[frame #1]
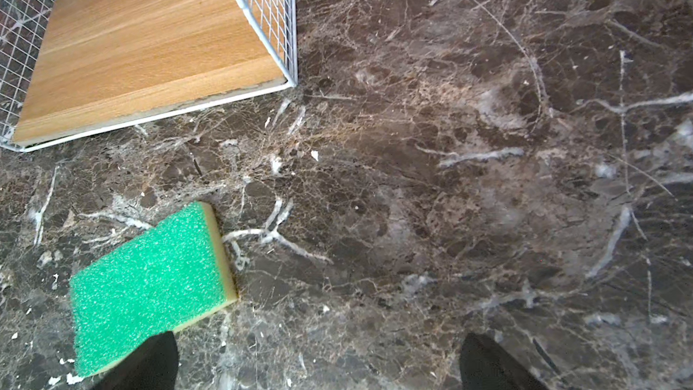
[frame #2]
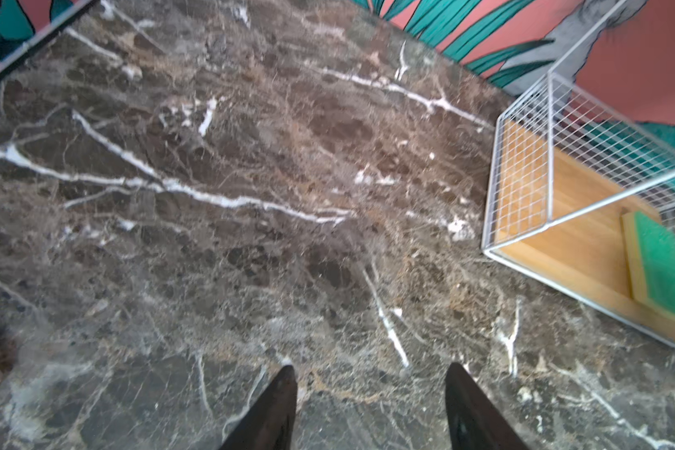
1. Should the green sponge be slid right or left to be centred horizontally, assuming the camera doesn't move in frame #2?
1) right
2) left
2
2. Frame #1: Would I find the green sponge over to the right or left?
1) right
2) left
2
